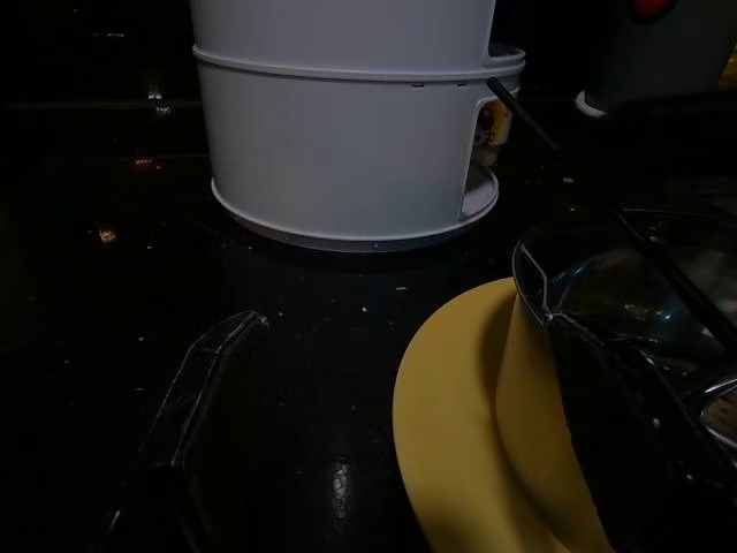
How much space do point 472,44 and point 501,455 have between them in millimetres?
210

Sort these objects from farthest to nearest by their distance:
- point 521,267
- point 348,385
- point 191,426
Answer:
point 348,385, point 521,267, point 191,426

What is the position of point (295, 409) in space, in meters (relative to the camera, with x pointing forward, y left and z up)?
(0.197, 0.033, -0.057)

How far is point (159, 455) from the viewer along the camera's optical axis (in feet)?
0.211

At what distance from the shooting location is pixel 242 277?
0.276m

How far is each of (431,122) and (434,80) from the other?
0.023m

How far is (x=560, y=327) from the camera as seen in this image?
10.0cm

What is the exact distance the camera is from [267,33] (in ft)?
0.798

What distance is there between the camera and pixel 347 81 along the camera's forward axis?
247mm

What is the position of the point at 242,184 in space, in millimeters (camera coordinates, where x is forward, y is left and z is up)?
(308, 86, 58)

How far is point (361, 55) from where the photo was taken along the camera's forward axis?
0.791 ft

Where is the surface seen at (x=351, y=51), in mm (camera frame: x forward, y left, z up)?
(240, 12, 113)

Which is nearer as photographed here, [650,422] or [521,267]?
[650,422]

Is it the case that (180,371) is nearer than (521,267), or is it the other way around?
(180,371)

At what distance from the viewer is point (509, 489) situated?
0.145 metres

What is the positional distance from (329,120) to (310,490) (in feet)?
0.608

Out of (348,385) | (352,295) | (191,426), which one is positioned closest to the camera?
(191,426)

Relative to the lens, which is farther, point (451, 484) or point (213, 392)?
point (451, 484)

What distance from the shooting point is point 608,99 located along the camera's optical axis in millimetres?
477

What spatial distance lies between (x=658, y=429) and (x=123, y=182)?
40.3cm

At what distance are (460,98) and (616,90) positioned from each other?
11.51 inches

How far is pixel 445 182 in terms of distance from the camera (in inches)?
11.54

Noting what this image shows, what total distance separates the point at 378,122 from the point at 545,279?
0.518ft
